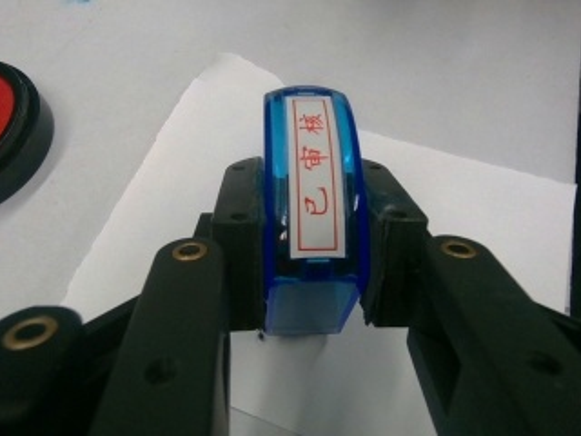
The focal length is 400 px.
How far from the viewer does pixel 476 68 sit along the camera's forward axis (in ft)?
0.545

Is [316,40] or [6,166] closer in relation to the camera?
[6,166]

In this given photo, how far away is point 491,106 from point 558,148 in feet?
0.094

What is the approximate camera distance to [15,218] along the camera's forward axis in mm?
133

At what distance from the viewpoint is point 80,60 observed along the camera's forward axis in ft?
0.551

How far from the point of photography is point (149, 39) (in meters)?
0.174

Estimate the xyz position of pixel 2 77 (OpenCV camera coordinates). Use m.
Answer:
(-0.108, -0.053, 0.146)

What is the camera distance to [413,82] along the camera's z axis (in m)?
0.162

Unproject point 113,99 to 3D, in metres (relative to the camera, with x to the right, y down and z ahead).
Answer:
(-0.072, -0.048, 0.158)

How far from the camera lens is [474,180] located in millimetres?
141

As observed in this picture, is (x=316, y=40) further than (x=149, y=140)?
Yes

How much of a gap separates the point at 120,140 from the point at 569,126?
172mm

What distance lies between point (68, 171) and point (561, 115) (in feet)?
0.621

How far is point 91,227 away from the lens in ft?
0.431

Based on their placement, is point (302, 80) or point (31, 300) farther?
point (302, 80)

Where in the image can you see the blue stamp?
[315, 213]

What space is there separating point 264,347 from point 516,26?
0.178m

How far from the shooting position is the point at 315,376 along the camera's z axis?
111 mm
